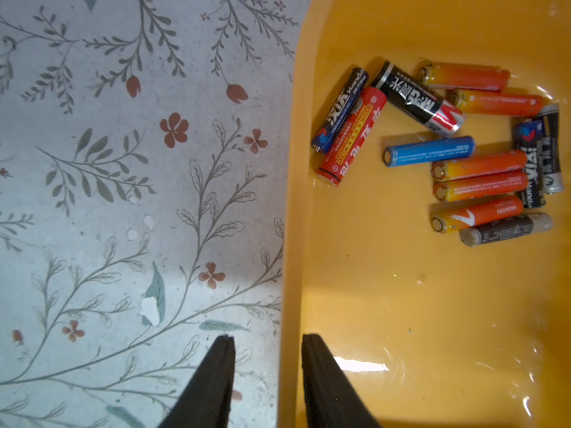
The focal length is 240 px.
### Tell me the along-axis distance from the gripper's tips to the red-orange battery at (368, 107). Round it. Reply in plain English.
The approach-axis offset between the TCP and the red-orange battery at (368, 107) is 7 cm.

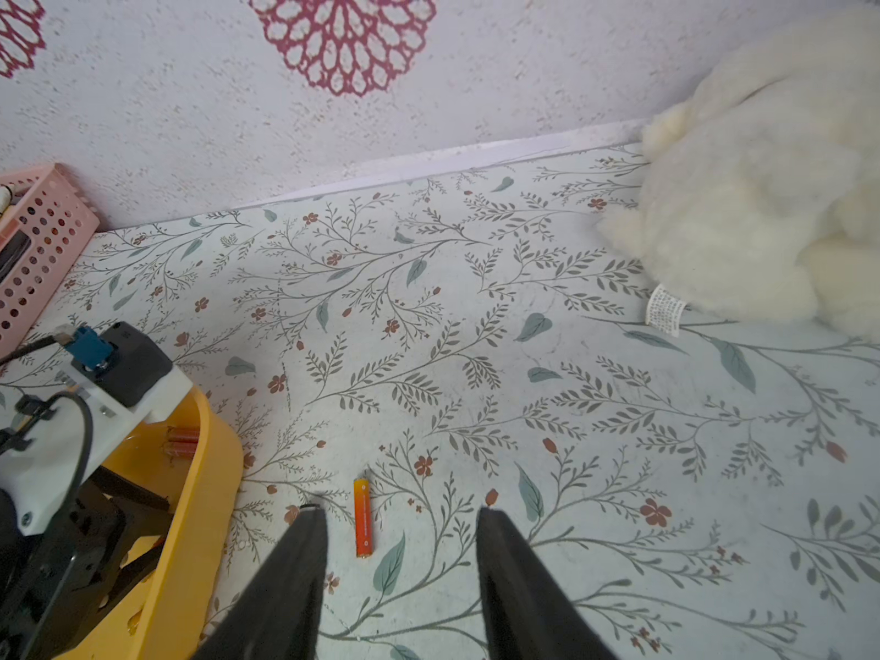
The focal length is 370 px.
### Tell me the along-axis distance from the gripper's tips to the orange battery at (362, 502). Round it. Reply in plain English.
The approach-axis offset between the TCP and the orange battery at (362, 502) is 11 cm.

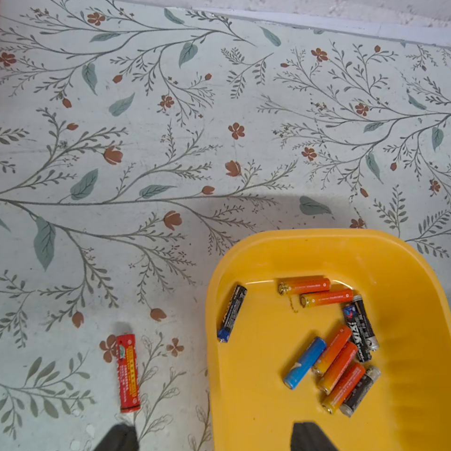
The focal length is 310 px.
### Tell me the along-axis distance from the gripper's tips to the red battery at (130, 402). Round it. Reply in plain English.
The approach-axis offset between the TCP and the red battery at (130, 402) is 8 cm.

